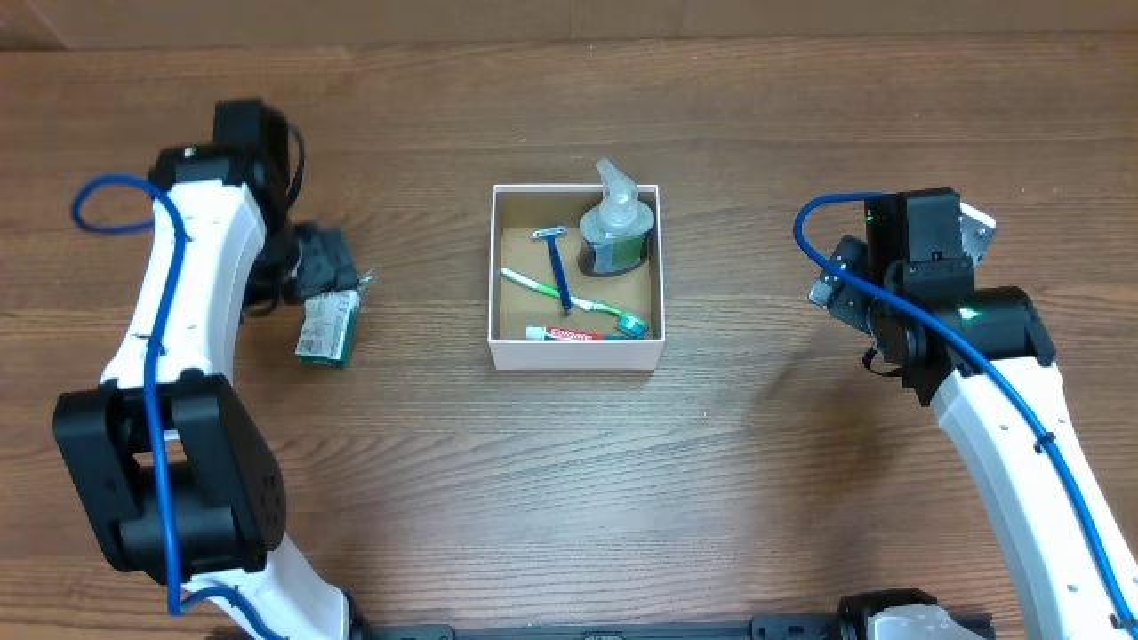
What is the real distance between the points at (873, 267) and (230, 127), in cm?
52.2
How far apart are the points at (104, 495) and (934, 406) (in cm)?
50.0
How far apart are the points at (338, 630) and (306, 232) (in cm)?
36.2
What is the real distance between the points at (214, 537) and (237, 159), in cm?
27.3
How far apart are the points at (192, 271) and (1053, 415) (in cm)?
52.7
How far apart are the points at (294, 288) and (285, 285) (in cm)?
1.2
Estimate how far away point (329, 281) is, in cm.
76.6
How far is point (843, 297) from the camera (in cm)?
69.5
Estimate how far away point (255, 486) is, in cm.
47.5
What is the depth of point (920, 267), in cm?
55.8
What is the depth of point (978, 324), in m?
0.502
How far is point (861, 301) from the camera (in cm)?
69.1
